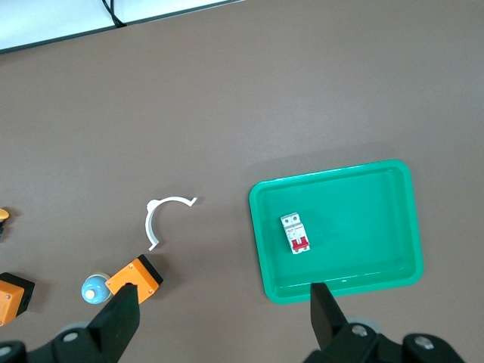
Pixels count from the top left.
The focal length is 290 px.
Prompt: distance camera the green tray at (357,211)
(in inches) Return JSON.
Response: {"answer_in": 24.5}

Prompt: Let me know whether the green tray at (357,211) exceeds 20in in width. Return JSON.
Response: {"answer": false}

